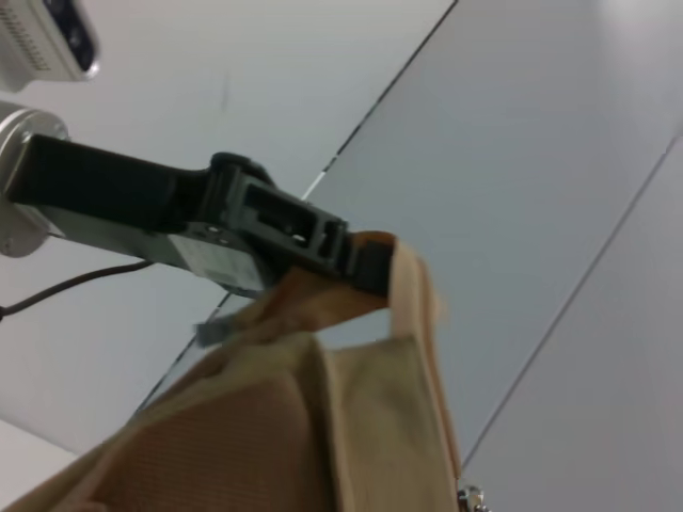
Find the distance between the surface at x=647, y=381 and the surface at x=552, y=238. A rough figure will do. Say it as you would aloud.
Six inches
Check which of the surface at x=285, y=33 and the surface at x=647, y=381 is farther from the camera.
The surface at x=285, y=33
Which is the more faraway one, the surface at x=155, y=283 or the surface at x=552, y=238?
The surface at x=155, y=283
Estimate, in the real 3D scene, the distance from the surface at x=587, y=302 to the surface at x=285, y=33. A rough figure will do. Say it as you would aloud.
Eighteen inches
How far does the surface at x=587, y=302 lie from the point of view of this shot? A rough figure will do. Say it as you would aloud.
Twenty-three inches
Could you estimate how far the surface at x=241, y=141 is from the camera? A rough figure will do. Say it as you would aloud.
Thirty inches
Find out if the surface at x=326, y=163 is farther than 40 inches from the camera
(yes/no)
No
